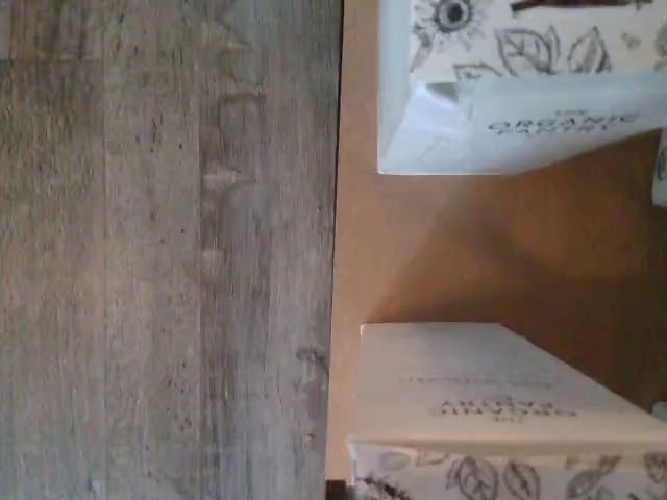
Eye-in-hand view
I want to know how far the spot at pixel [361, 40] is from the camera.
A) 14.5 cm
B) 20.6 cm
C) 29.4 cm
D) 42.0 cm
C) 29.4 cm
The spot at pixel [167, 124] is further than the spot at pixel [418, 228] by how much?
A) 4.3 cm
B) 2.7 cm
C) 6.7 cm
C) 6.7 cm
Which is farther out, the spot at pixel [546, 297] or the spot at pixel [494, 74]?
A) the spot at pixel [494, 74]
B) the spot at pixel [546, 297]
B) the spot at pixel [546, 297]
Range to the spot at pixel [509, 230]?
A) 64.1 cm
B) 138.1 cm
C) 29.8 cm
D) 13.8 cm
C) 29.8 cm
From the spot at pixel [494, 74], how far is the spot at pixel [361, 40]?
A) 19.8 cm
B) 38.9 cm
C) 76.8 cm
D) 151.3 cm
A) 19.8 cm
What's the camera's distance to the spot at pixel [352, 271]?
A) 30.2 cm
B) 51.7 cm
A) 30.2 cm
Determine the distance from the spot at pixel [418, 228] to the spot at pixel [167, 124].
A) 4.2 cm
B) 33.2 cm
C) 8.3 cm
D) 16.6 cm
D) 16.6 cm
